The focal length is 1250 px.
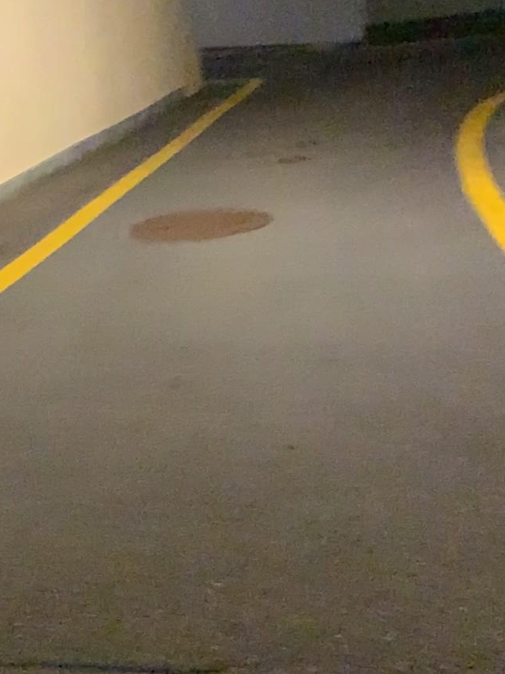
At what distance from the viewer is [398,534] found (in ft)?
10.0

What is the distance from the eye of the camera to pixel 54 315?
4.93 metres

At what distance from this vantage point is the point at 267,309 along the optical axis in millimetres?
4833

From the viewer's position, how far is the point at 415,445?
3546 mm

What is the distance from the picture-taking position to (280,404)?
12.9 ft

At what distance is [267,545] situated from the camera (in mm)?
3047

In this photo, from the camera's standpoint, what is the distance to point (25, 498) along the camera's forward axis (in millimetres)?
3396

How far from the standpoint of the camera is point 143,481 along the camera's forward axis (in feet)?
11.3
